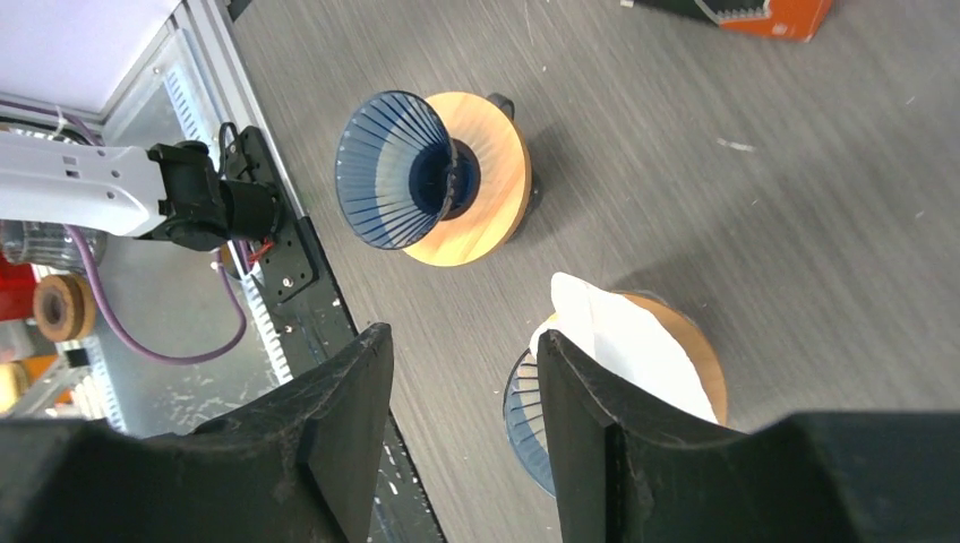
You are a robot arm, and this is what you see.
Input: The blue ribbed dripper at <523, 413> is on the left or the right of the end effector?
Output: right
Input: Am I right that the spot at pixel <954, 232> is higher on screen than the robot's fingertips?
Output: yes
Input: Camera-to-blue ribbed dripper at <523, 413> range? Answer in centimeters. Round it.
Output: approx. 27 centimetres
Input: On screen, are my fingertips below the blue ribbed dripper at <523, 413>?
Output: no
